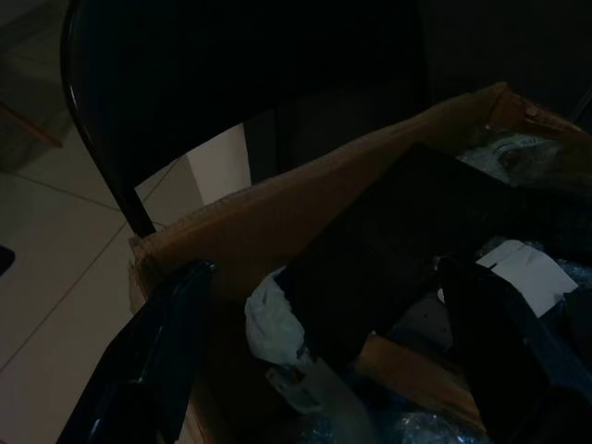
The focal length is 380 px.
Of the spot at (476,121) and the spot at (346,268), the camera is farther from the spot at (476,121).
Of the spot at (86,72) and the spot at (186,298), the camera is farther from the spot at (86,72).
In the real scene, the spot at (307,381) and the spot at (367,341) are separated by 6.2 centimeters, point to point.
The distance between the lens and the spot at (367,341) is 32.2 centimeters.
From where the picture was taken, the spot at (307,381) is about 32.6 centimeters away.
